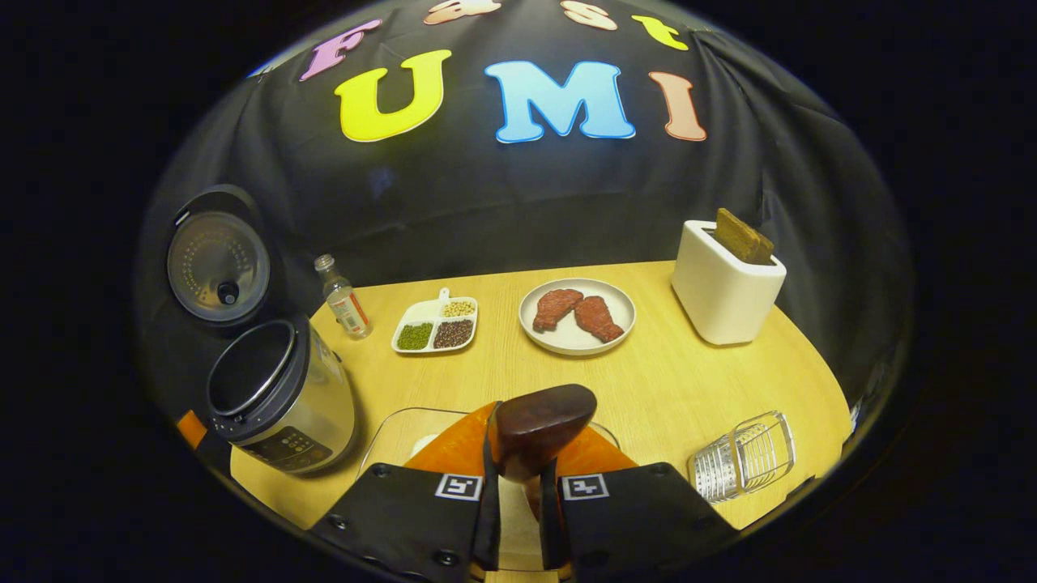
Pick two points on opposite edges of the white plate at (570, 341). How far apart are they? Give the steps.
Real size ≈ 21.9 cm
Edge pixels: (519, 316), (635, 316)
Size in pixels = 635 − 519 = 116 px
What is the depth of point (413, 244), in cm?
66.5
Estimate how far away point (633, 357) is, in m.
0.378
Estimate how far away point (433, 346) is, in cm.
43.4
